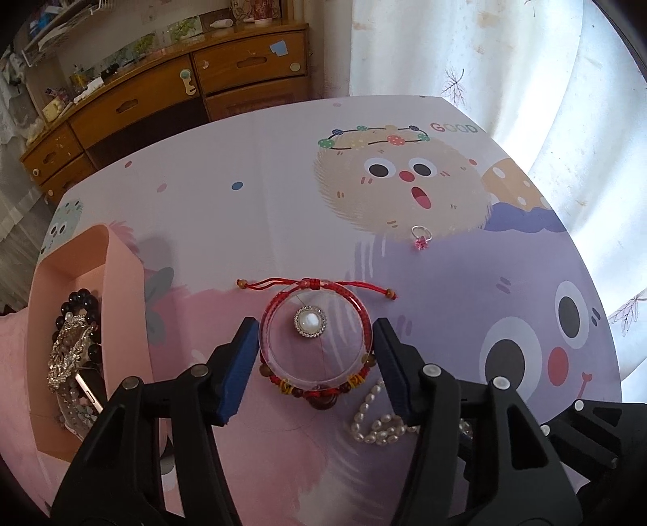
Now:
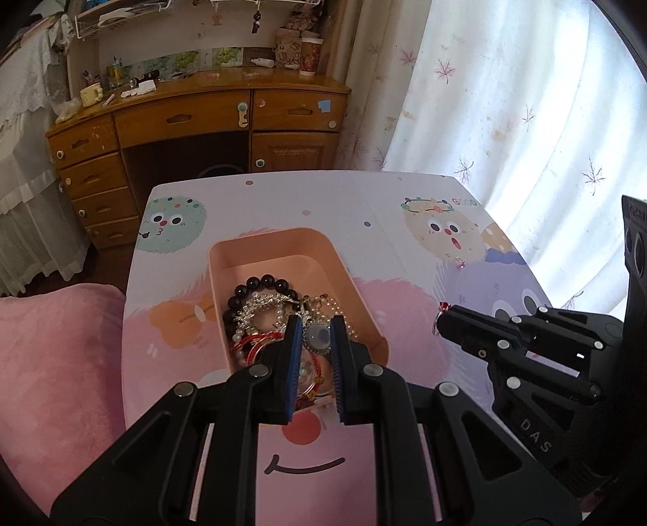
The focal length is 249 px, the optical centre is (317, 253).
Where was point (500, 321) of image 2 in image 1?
moved
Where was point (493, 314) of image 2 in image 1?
[484, 355]
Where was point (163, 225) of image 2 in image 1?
[54, 236]
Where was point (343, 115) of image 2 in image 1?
[307, 54]
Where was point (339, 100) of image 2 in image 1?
[296, 37]
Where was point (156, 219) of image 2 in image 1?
[52, 230]
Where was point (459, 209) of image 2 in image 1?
[441, 137]
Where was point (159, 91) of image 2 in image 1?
[104, 85]
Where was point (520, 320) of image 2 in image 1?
moved
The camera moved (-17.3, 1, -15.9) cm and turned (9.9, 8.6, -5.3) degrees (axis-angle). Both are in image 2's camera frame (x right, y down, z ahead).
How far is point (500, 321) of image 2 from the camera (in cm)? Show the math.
In image 1: it moved, so can't triangulate
Depth by eye: about 11.1 cm
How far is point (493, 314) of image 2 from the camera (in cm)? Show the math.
In image 1: (484, 355)
Lens distortion: too large to triangulate
Depth by eye: about 28.8 cm
